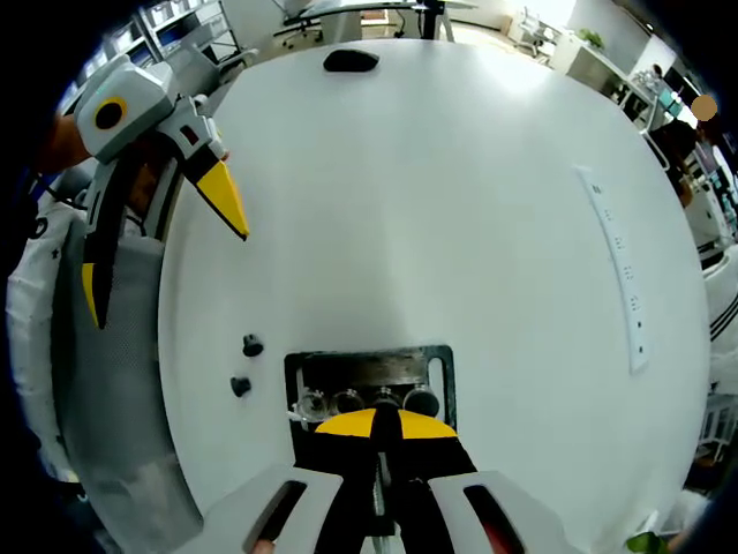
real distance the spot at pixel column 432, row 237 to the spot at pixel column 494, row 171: 12.0 cm
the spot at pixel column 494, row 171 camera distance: 22.9 cm
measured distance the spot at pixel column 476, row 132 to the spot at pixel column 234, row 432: 43.3 cm
